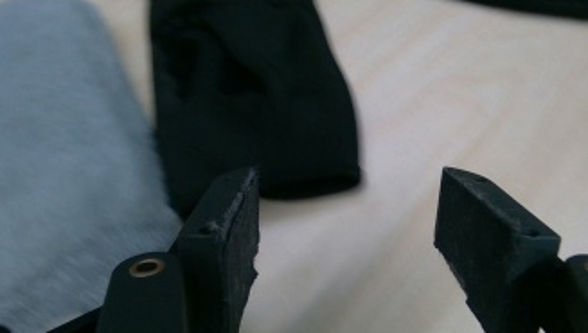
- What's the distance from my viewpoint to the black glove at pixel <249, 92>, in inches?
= 7.1
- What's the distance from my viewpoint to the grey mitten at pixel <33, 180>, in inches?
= 5.7
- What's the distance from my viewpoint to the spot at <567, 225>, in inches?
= 6.2
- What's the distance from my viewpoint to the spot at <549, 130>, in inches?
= 7.0
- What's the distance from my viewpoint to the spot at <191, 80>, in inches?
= 7.4
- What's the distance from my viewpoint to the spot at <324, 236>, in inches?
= 6.5
